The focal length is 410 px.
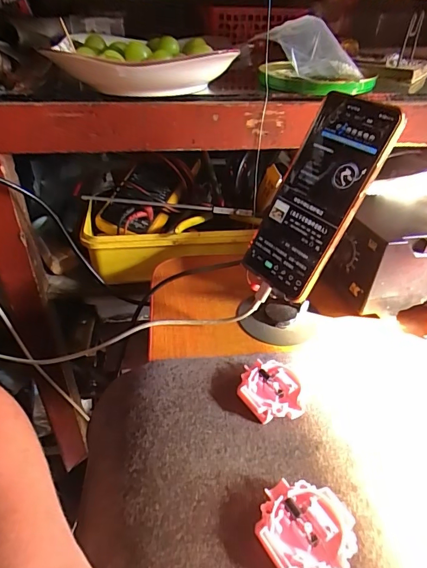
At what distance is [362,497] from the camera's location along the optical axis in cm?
26.4

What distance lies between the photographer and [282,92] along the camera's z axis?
1.420 ft

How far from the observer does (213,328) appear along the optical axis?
0.39 meters

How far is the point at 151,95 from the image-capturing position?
16.08 inches

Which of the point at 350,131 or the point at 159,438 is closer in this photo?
the point at 159,438

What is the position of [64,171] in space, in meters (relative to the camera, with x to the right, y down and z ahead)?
(-0.248, -0.188, 0.689)

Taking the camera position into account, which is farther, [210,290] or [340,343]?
[210,290]

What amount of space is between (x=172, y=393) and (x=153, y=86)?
0.28m

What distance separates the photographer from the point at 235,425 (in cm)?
30.5

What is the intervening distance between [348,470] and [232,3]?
2.286 ft

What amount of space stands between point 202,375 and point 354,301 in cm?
18.2

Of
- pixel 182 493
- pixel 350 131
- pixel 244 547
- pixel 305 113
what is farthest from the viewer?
pixel 305 113

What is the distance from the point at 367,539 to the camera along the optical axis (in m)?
0.24

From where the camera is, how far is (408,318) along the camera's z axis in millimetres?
417

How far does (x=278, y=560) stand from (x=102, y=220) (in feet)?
1.50

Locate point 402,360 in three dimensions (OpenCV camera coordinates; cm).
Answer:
(17.1, 6.9, 37.4)

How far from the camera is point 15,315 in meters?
0.54

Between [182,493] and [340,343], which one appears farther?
[340,343]

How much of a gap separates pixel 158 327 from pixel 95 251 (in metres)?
0.17

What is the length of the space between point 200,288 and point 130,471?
0.714 feet

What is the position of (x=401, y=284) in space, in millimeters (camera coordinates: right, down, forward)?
(179, 0, 393)

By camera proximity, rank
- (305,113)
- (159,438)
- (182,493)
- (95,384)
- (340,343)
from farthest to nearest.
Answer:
1. (95,384)
2. (305,113)
3. (340,343)
4. (159,438)
5. (182,493)

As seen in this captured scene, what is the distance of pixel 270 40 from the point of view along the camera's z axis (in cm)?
47.5
